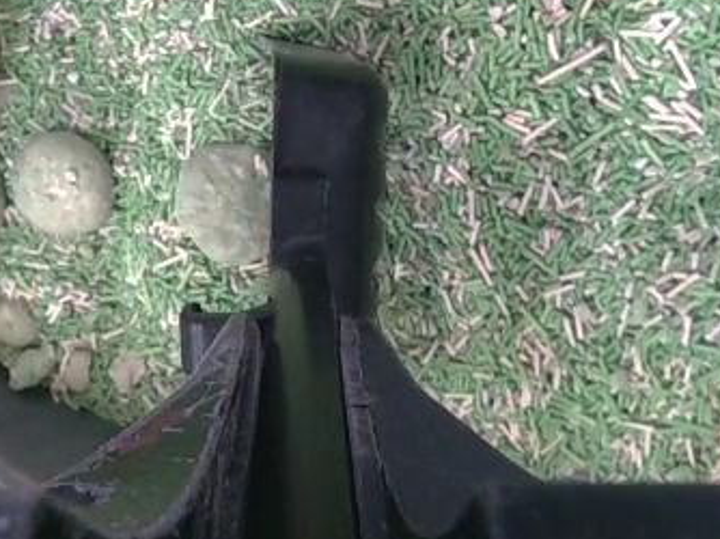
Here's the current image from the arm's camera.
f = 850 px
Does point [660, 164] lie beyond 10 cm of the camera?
Yes.
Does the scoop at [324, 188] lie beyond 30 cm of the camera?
No.
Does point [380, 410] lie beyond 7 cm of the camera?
Yes.
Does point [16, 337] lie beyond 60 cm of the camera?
No.
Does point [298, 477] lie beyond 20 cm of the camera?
No.
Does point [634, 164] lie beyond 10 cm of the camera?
Yes.
